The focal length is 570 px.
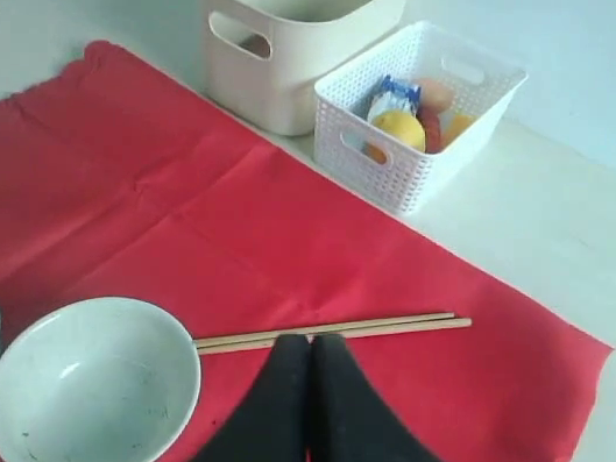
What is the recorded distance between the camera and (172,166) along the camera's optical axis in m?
0.577

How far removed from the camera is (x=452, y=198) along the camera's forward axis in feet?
1.993

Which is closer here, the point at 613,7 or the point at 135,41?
the point at 613,7

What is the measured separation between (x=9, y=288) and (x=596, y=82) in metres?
0.611

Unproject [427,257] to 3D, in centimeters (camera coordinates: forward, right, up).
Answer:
(52.5, 11.0, -2.4)

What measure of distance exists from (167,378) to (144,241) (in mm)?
147

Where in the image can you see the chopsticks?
(332, 332)

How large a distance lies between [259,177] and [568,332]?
1.030 feet

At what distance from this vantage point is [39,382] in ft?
1.303

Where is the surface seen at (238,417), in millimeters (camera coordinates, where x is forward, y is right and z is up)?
(85, -10, -27)

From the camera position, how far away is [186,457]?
39.4 cm

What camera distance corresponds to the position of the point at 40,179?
1.790 ft

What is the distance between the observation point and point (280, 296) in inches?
19.34

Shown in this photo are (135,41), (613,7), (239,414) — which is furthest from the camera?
(135,41)

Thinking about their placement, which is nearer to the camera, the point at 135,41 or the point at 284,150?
the point at 284,150

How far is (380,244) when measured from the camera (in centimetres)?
53.6

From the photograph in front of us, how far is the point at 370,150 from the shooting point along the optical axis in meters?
0.553

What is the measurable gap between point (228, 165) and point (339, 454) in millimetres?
527
